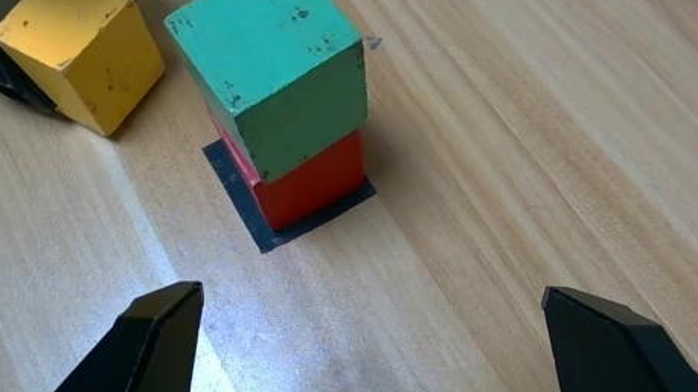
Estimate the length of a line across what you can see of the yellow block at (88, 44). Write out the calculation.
Real size ≈ 4.9 cm
Edge pixels: (43, 89), (132, 1)
Size in the image = √((132 − 43)² + (89 − 1)²) = 125 px
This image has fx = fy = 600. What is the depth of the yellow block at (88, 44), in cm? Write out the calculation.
Depth = focal length × real size / size in the image = 600 × 4.9 / 125 = 23.5 cm
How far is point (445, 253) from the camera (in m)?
0.22
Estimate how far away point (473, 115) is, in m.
0.24
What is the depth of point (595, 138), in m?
0.23
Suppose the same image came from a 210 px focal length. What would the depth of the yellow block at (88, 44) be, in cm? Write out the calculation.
Depth = focal length × real size / size in the image = 210 × 4.9 / 125 = 8.2 cm
